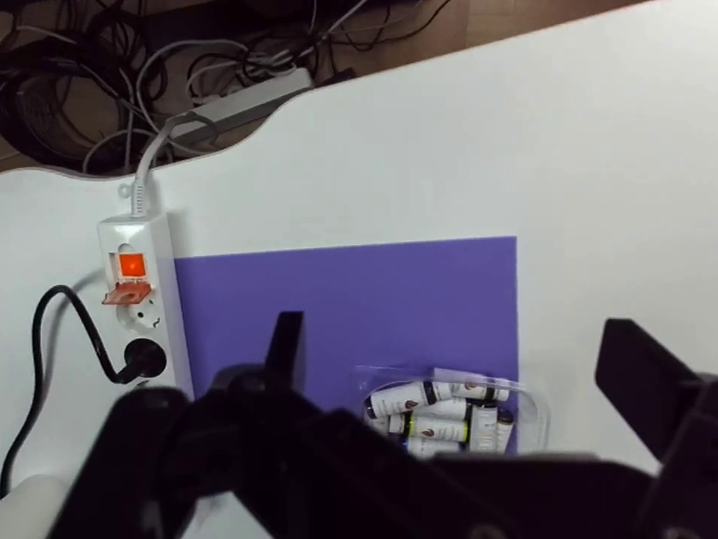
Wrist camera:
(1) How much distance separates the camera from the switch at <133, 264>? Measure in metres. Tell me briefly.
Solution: Roughly 0.471 m from the viewpoint.
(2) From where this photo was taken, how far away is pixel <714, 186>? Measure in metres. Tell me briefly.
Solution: It's 0.483 m away.
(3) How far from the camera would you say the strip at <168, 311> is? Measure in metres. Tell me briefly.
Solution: It's 0.490 m away.
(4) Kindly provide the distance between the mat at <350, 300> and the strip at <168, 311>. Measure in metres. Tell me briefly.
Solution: They're about 0.165 m apart.
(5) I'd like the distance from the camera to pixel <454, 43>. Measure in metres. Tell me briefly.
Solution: About 1.125 m.
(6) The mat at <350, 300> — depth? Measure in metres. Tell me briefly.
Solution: Around 0.518 m.
